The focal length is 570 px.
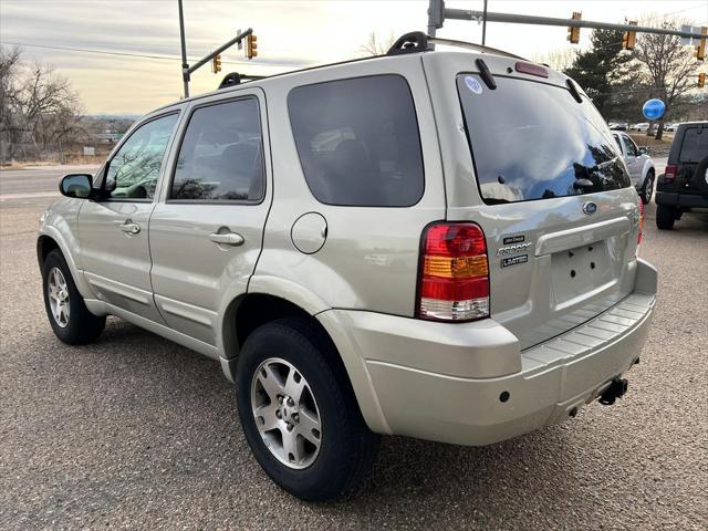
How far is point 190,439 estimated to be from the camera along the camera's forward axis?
10.4 ft

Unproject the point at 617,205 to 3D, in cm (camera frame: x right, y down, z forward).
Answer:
(129, -30, 279)

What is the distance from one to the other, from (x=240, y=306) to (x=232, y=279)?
0.64ft

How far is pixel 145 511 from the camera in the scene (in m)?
2.55

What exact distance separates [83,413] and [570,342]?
9.34ft

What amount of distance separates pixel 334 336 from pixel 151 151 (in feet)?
6.81

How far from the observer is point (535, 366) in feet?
6.99

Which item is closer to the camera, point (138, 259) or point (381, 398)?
point (381, 398)

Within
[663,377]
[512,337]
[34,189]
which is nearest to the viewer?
[512,337]

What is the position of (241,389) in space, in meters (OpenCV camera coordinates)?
(-0.54, 0.60, 2.76)

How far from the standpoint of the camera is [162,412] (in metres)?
3.49

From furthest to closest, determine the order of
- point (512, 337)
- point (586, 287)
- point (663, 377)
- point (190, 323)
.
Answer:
point (663, 377) → point (190, 323) → point (586, 287) → point (512, 337)

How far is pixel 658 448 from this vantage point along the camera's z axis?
9.82 feet

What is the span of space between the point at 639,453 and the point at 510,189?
1.71 metres

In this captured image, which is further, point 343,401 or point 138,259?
point 138,259

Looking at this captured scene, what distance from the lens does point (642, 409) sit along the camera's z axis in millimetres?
3426

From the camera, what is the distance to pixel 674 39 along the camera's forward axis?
4900cm

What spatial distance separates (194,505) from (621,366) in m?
2.03

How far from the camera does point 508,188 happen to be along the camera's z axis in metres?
2.21

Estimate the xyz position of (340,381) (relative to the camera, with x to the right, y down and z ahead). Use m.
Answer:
(-0.06, 0.47, 2.34)

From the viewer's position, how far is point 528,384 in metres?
2.08

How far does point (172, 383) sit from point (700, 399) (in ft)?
11.3

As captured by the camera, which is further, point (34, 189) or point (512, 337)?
point (34, 189)
